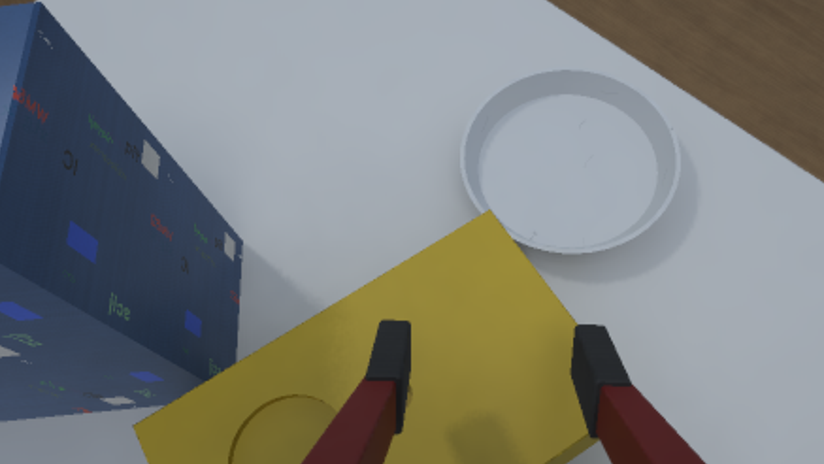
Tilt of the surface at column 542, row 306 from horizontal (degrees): 0
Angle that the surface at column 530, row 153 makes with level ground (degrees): 0
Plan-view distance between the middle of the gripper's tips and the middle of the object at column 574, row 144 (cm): 9.1
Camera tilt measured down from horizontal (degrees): 63
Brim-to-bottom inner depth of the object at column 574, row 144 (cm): 0.9
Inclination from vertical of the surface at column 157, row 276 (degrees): 0
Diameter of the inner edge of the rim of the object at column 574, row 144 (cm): 7.5
